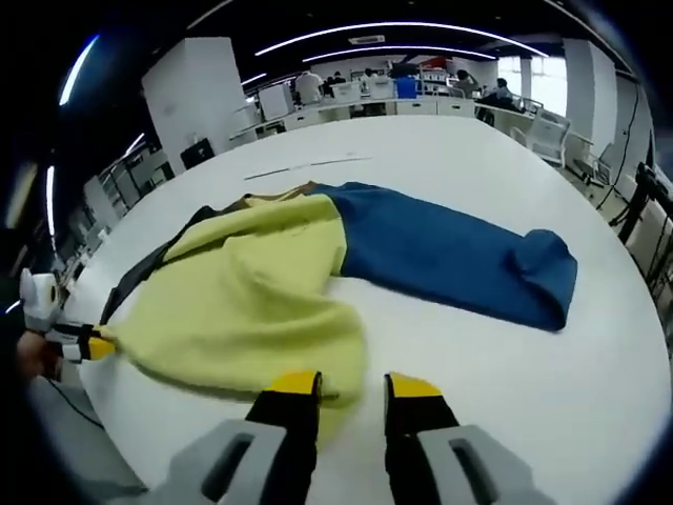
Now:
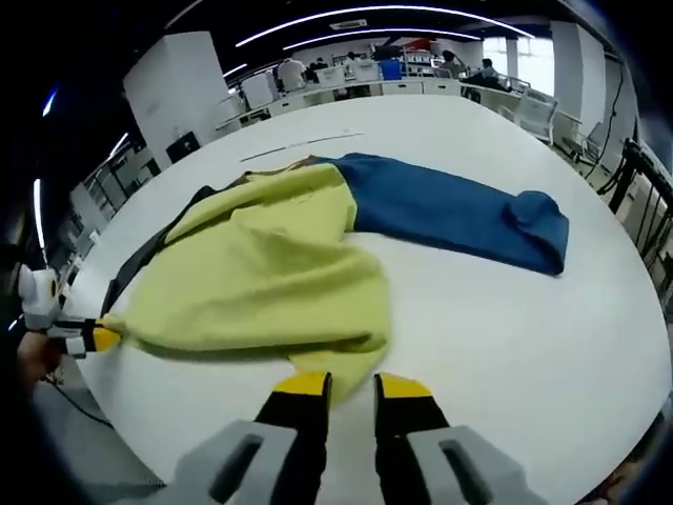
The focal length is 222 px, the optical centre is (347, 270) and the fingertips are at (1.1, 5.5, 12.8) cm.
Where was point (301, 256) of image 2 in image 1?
[279, 305]
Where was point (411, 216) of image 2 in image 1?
[404, 261]
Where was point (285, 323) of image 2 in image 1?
[260, 370]
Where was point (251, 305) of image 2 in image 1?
[234, 347]
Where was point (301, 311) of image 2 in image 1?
[276, 360]
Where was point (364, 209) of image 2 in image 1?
[354, 251]
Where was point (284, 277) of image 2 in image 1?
[264, 324]
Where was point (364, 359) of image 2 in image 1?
[335, 414]
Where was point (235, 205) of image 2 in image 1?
[230, 232]
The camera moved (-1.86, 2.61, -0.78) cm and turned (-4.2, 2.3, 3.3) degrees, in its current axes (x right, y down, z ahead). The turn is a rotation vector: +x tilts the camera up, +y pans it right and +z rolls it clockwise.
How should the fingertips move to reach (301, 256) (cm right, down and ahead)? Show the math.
Same point in image 1: (279, 305)
Lens distortion: small
Corrected for the turn = (279, 305) rotated by (4.2, -2.3, -3.3) degrees = (272, 293)
Shift in y = 293 - 256 = 37 px
Pixels from centre = 293 - 270 = 23 px
Depth = (focal length × move down - pixels from centre × move ahead) / shift = (222 × 2.61 - 23 × (-0.78)) / 37 = (579.42 - (-17.94)) / 37 = 597.36 / 37 = 16.1 cm
Right of the camera = (x - centre x) × depth / focal length = (301 - 347) × 16.1 / 222 = -3.3 cm
Down from the camera = (y - centre y) × depth / focal length = (256 - 270) × 16.1 / 222 = -1.0 cm
From the fingertips = (right, down, depth) - fingertips = (-3.3, -1.0, 16.1) - (1.1, 5.5, 12.8) = (-4.4, -6.5, 3.3) cm
Is that point where the fingertips would close? no
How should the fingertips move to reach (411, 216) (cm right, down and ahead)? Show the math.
Same point in image 1: (404, 261)
Lens distortion: too large to triangulate
Depth by eye ≈ 19.3 cm
Right of the camera ≈ 5.9 cm
Down from the camera ≈ -5.0 cm
From the fingertips = (right, down, depth) - fingertips = (5.9, -5.0, 19.3) - (1.1, 5.5, 12.8) = (4.8, -10.5, 6.5) cm
Is that point where the fingertips would close? no
